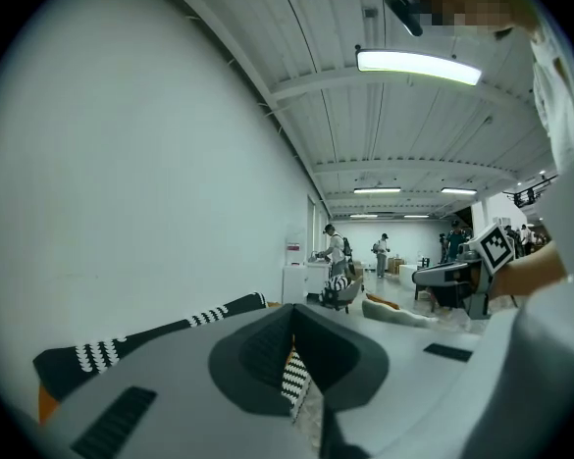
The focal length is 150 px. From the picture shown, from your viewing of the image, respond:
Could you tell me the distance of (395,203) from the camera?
4.224m

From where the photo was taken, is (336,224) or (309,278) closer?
(309,278)

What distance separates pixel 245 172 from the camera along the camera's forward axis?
126.8 centimetres

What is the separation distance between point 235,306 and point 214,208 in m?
0.740

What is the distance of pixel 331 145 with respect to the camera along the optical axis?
2342mm

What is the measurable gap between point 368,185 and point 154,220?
4412 mm

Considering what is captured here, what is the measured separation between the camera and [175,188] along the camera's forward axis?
68.7 centimetres

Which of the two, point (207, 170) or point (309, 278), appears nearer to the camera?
point (207, 170)

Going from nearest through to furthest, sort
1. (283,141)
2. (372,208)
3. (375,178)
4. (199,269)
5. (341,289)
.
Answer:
(199,269), (341,289), (283,141), (375,178), (372,208)

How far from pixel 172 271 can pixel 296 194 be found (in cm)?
222.2

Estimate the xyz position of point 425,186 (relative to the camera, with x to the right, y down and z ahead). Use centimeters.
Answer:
(390.3, -123.0, 318.0)

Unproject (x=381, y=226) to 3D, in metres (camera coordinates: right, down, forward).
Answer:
(3.372, -0.132, 4.767)

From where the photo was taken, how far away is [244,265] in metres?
1.231

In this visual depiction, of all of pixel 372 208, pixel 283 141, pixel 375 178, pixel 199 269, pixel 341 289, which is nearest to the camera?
pixel 199 269

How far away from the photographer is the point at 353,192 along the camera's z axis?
13.582 ft

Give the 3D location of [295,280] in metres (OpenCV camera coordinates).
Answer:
(0.113, 0.655, 1.849)

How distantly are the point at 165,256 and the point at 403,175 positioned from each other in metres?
4.332

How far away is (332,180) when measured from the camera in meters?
3.661

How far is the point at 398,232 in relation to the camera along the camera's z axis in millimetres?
4566

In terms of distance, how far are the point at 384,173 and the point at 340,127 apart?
5.997 feet

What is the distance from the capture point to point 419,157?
2.149 metres

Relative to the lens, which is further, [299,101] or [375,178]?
[375,178]

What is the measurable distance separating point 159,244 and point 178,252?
114 millimetres
